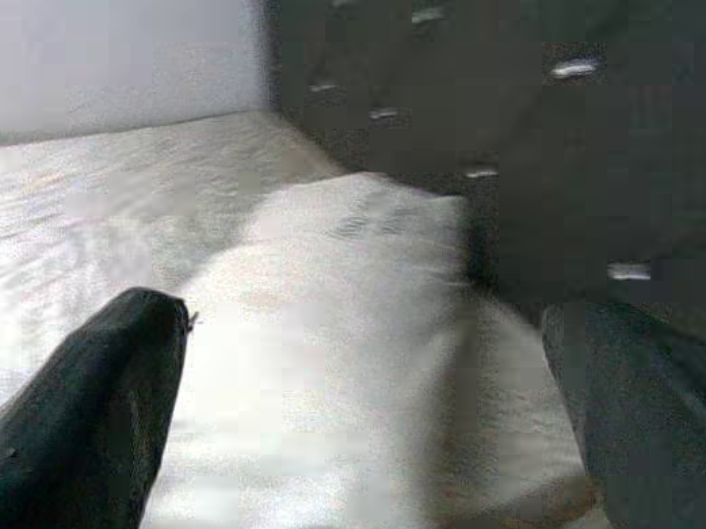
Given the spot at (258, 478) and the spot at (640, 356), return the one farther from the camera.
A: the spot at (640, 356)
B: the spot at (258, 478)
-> B
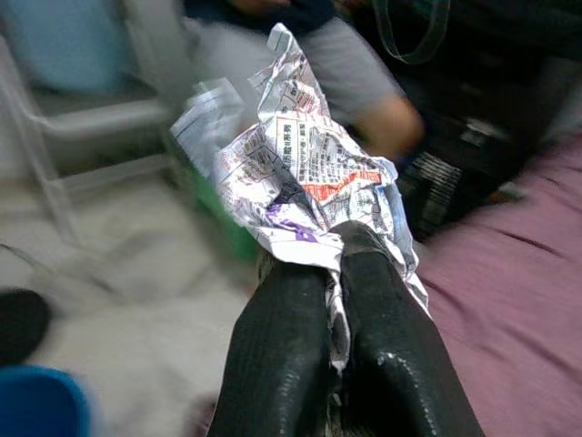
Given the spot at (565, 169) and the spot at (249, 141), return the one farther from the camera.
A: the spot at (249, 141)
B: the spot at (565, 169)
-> B
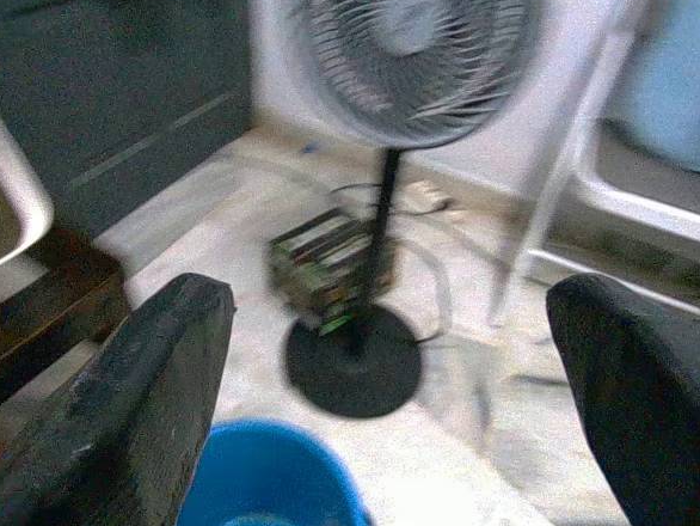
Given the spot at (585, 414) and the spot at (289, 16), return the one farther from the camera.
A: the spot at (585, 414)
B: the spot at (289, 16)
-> B
